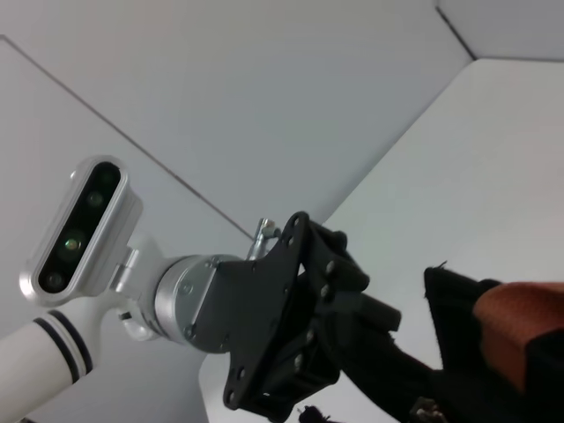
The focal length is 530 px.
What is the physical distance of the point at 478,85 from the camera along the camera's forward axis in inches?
27.82

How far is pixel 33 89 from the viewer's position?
0.621 meters

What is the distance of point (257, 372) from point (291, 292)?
0.033 m

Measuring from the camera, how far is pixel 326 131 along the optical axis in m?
0.757

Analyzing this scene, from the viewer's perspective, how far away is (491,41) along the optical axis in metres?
0.706

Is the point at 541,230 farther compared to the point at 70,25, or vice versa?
the point at 70,25

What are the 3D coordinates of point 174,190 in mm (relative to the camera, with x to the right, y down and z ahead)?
(-152, -30, 713)

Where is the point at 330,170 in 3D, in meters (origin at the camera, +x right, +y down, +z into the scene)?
(0.063, -0.062, 0.779)

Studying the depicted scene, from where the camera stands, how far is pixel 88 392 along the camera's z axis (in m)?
0.765

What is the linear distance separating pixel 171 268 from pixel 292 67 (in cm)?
45.0

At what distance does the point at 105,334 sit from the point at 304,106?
41.9cm

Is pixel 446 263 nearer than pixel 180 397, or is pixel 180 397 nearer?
pixel 446 263

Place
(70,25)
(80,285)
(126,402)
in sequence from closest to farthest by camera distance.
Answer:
(80,285) → (70,25) → (126,402)

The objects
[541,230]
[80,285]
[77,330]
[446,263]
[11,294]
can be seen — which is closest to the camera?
[80,285]

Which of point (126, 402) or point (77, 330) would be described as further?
point (126, 402)

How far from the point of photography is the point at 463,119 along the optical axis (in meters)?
0.684

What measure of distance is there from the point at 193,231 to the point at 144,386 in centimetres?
24.9

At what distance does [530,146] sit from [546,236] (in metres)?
0.128

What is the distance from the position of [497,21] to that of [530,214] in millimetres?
283

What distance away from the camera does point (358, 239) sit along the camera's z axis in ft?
2.236

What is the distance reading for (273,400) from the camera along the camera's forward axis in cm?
21.3

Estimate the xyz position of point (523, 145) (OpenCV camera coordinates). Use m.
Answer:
(0.248, -0.071, 0.569)

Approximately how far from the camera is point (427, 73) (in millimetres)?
776
